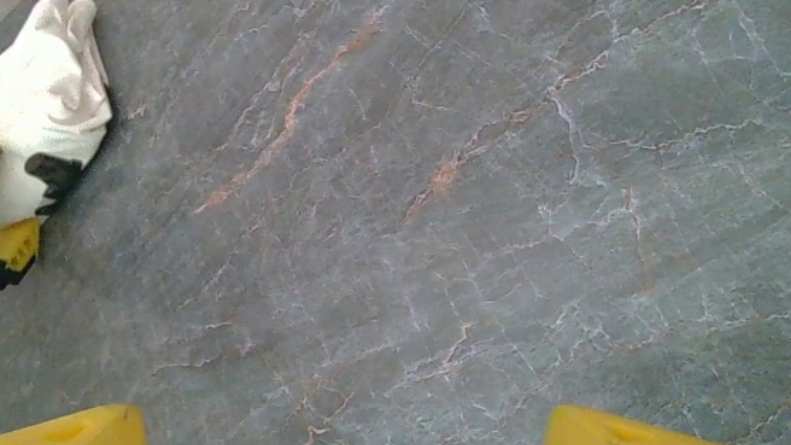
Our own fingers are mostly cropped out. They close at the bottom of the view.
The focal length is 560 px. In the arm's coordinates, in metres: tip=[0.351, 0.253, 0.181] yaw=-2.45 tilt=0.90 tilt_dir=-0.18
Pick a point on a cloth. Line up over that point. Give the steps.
Cloth: at (41, 91)
Going straight down, the gripper lands at: (600, 372)
Offset right in the image ≈ -0.389 m
Offset up in the image ≈ 0.203 m
Image right, in the arm's axes = (cos(yaw), sin(yaw)) = (cos(-2.45), sin(-2.45)) = (-0.770, -0.638)
Image up, in the arm's axes = (-sin(yaw), cos(yaw)) = (0.638, -0.770)
Move = offset right * image right + offset up * image up = -0.389 * (-0.770, -0.638) + 0.203 * (0.638, -0.770) = (0.429, 0.092) m
Target = tip + move = (0.351, 0.253) + (0.429, 0.092) = (0.780, 0.345) m
Distance to move = sqrt(0.429^2 + 0.092^2) = 0.439 m
Lined up before the move (within 0.02 m)? 0.439 >= 0.02, so no
